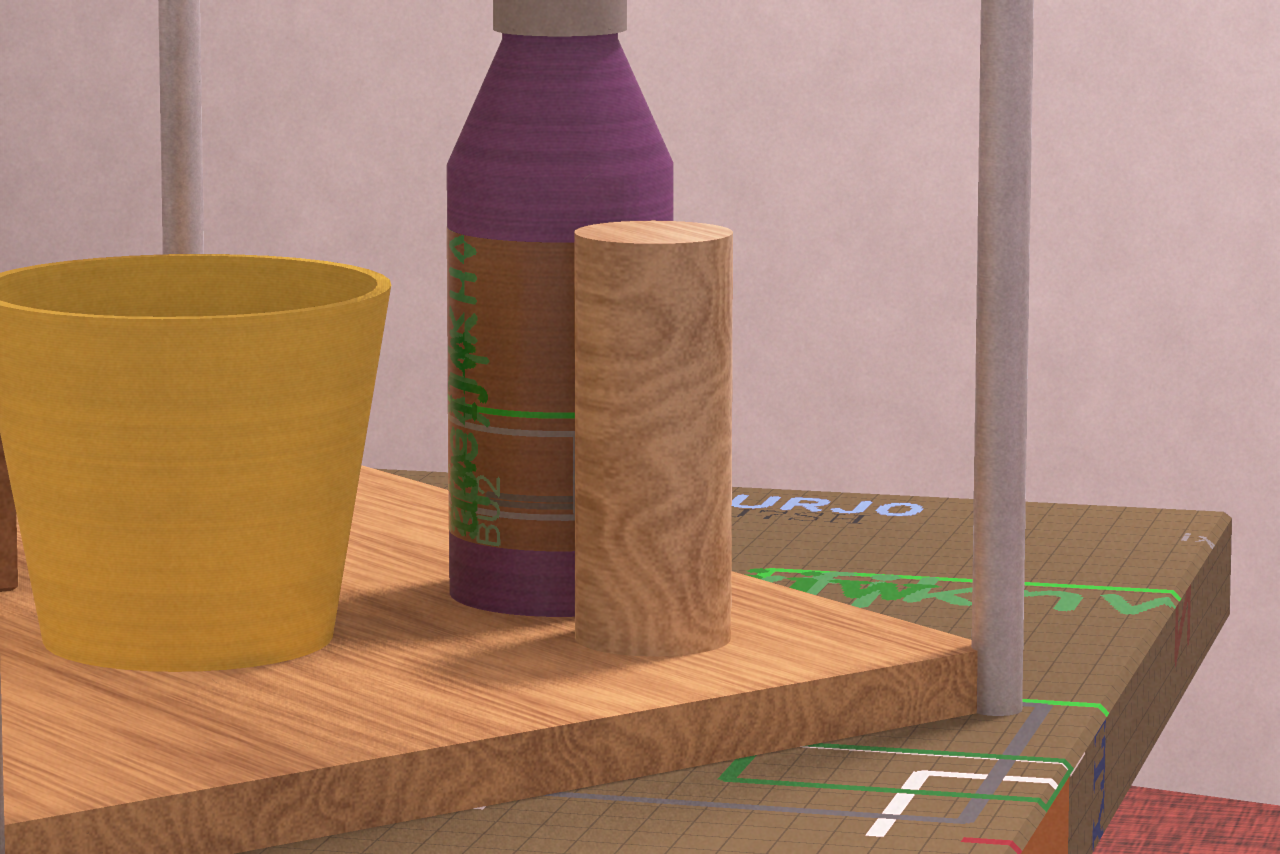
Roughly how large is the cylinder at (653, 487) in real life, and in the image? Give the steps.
Actual size ≈ 9.4 cm
Edge pixels: (653, 221), (653, 655)
Size in the image = 655 - 221 = 434 px
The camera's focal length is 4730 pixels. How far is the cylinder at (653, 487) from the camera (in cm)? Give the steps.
Depth = focal length * actual size / size in the image = 4730 * 9.4 / 434 = 102.4 cm
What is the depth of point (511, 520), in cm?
105.6
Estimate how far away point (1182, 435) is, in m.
3.358
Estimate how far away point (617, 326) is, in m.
1.010
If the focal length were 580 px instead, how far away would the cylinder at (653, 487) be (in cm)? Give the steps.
Depth = focal length * actual size / size in the image = 580 * 9.4 / 434 = 12.6 cm
